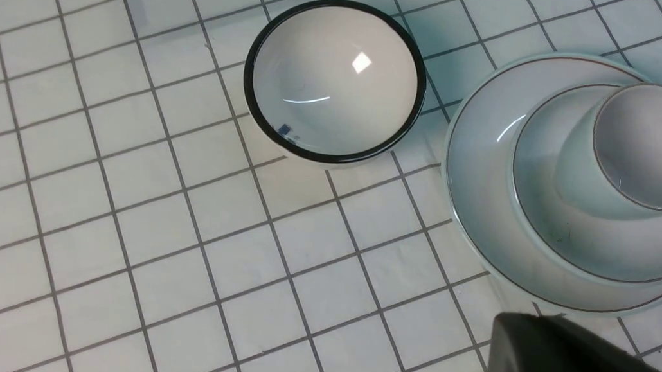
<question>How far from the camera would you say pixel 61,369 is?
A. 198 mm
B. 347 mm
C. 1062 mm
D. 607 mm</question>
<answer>B</answer>
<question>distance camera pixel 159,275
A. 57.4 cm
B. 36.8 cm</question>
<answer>B</answer>
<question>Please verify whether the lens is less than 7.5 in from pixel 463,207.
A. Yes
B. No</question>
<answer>B</answer>
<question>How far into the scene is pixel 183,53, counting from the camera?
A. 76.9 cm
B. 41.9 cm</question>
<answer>B</answer>
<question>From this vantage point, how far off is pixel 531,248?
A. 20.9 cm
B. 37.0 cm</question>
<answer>B</answer>
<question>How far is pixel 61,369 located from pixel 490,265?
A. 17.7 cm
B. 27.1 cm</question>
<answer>B</answer>
